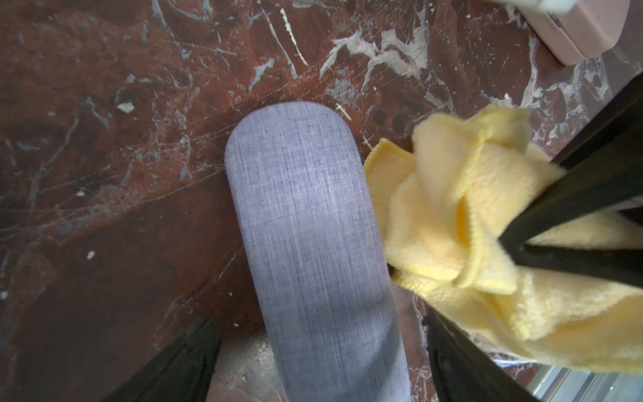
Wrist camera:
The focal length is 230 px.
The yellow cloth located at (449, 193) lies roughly 3 inches from the fingertips.
